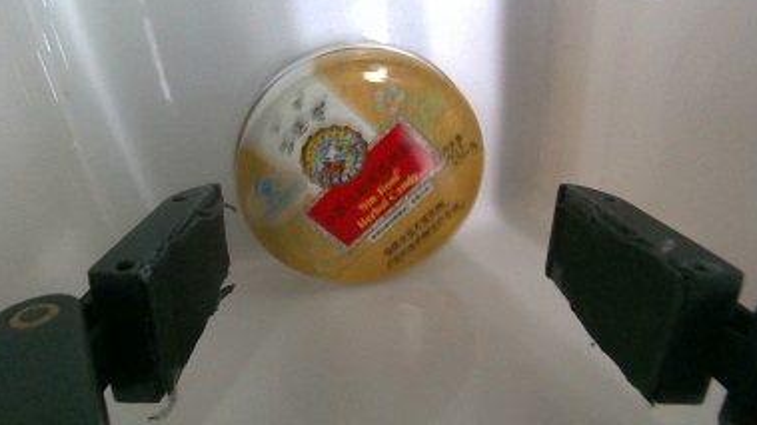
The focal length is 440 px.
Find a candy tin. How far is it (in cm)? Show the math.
Pixel: (360, 162)
Endpoints: (236, 163), (482, 163)
Span in the image = 482 - 236 = 246 px
Actual span ≈ 6.7 cm
Distance from the camera = focal length * actual span / span in the image = 440 * 6.7 / 246 = 12.0 cm
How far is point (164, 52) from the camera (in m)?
0.12
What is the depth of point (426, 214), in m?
0.12
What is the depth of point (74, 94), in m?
0.12
